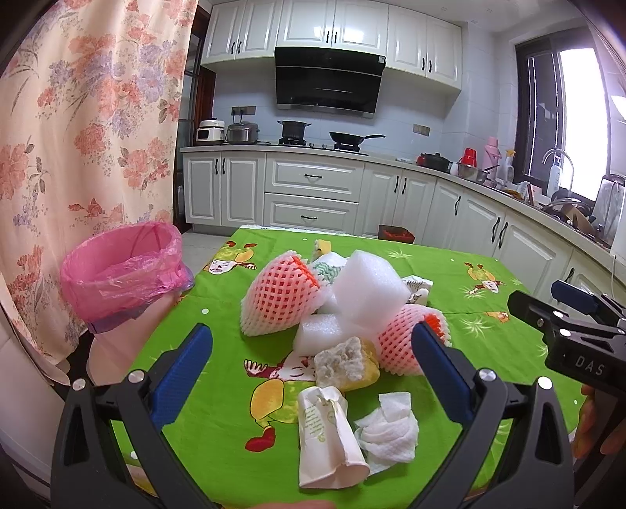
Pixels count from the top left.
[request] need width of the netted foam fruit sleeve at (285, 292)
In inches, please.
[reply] 2.9 inches or so.
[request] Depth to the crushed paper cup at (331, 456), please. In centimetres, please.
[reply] That's 14.7 centimetres.
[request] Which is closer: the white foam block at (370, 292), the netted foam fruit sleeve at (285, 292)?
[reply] It's the white foam block.
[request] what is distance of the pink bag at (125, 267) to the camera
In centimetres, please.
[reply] Maybe 25.0 centimetres.
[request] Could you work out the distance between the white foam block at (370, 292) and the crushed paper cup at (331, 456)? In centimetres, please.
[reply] Just about 15.8 centimetres.
